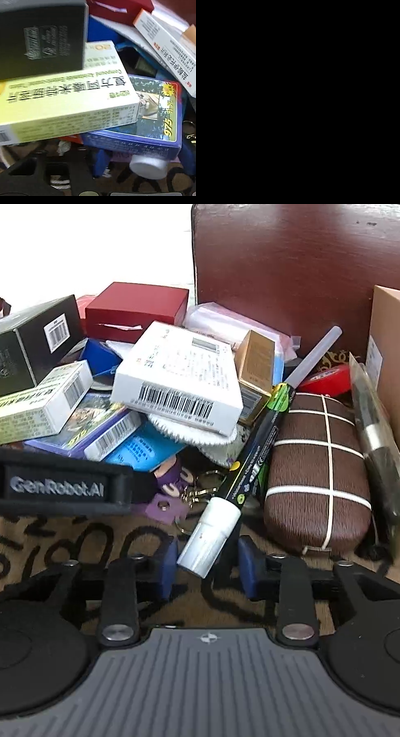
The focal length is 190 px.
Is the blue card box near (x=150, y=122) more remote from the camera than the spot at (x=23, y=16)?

Yes.

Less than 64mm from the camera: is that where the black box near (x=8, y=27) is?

No.

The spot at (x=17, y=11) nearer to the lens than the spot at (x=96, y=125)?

Yes.

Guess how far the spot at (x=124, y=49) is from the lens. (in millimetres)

172mm.

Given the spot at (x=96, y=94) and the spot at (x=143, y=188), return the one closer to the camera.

The spot at (x=96, y=94).

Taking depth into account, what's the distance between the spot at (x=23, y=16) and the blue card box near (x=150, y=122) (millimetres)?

92mm.

